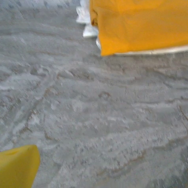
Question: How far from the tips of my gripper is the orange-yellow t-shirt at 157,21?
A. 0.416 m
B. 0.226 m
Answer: B

